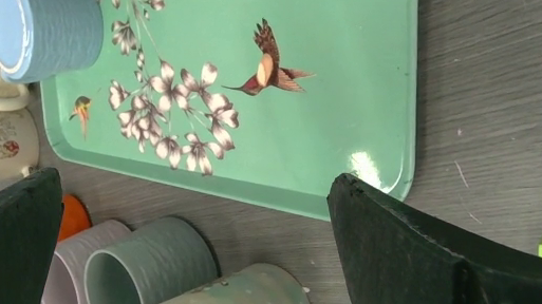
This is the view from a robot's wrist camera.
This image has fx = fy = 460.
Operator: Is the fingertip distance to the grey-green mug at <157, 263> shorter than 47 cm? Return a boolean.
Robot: true
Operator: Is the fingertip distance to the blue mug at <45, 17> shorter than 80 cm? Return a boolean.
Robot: true
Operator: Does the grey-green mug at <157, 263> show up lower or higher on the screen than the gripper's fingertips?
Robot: lower
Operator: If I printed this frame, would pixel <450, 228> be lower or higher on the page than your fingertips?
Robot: lower
